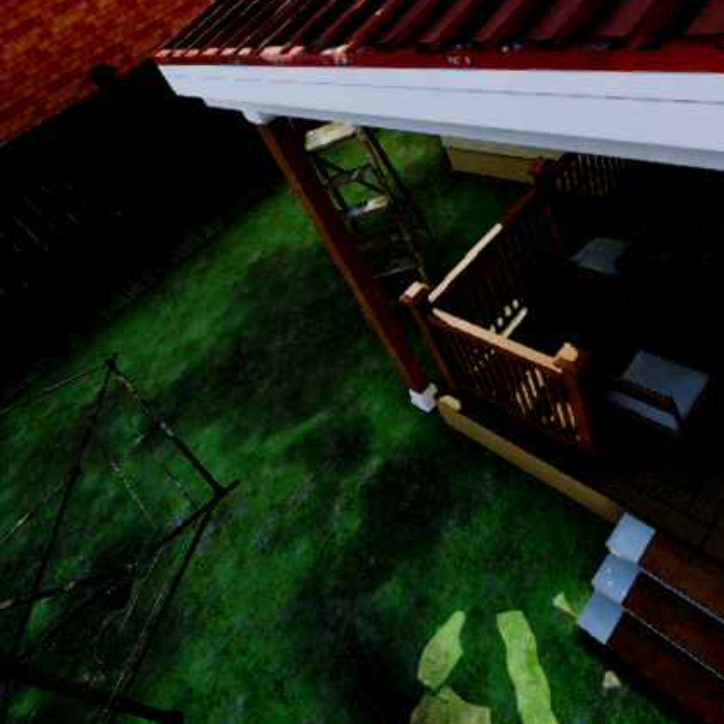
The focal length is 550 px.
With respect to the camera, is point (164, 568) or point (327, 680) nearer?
point (327, 680)

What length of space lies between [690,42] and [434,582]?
3542mm

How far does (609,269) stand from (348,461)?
256cm

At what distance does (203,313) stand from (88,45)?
7.51 meters

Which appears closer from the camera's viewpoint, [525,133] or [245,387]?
[525,133]

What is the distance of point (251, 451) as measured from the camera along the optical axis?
17.2 feet

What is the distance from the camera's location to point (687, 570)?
289 cm

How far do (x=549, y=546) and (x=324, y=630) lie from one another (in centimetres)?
160

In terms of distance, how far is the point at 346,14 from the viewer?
178 cm

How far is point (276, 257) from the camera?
23.8 feet

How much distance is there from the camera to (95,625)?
477cm

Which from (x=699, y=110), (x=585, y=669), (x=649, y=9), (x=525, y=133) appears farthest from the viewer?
(x=585, y=669)

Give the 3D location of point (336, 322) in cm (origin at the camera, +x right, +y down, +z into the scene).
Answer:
(-25, -45, 590)

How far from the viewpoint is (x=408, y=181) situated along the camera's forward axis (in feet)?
23.5

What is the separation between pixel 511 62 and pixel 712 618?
302 cm

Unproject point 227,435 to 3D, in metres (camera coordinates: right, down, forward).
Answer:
(-1.25, 0.67, 5.49)

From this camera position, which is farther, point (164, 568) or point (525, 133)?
point (164, 568)

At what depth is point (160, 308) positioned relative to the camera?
24.8ft

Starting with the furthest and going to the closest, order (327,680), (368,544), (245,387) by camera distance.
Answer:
(245,387) → (368,544) → (327,680)

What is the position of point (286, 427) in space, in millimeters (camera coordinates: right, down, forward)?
(-670, 568, 5240)

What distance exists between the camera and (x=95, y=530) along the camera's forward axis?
5430mm

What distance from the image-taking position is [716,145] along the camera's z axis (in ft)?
3.13

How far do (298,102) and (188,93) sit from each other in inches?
38.6
